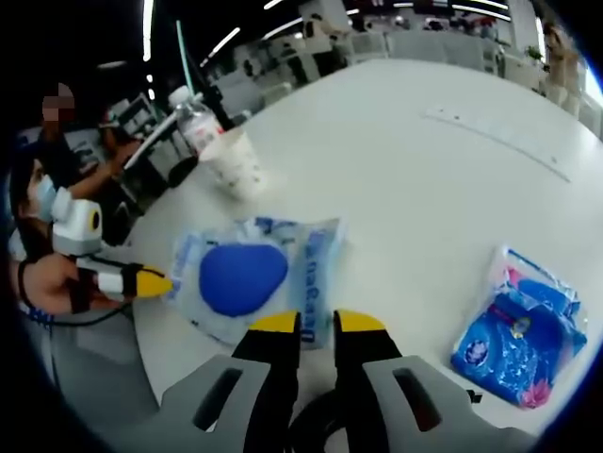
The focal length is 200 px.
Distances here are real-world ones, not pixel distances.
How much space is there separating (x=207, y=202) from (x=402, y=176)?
11.26 inches

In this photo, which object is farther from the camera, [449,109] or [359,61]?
[359,61]

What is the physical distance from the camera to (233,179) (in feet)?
0.732

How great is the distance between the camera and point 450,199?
0.156 m

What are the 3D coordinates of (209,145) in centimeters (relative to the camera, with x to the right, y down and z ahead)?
(-13.6, -10.3, 23.3)

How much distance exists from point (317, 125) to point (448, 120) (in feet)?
0.765

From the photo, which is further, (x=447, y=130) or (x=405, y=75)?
(x=405, y=75)

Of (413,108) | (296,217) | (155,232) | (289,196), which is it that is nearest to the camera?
(296,217)

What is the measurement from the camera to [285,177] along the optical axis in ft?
0.850

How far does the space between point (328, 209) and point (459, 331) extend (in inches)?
6.40

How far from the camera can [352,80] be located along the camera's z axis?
0.485m

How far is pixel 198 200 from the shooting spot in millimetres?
315

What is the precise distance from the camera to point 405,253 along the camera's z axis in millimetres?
145

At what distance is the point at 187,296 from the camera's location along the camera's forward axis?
0.188 m

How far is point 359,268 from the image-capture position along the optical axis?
5.97 inches

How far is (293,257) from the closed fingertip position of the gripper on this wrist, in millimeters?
52

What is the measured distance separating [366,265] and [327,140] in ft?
0.688

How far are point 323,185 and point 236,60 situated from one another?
4.340m

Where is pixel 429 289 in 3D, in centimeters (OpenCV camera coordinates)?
(8.7, 4.9, 12.1)

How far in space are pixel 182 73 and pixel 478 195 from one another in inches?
24.32

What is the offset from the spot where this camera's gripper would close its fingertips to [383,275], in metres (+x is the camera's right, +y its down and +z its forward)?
(0.045, -0.015, 0.014)

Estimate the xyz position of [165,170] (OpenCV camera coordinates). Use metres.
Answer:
(-1.221, -0.437, 1.323)

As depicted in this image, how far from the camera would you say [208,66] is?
9.032 feet

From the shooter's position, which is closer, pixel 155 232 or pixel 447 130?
pixel 447 130

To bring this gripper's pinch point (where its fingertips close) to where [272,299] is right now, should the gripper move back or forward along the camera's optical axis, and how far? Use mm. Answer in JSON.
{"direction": "forward", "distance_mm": 21}

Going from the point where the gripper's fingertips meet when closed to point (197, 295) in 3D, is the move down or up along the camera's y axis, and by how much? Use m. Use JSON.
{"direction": "down", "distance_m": 0.026}

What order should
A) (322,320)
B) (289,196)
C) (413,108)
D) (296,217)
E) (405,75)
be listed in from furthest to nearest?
(405,75)
(413,108)
(289,196)
(296,217)
(322,320)
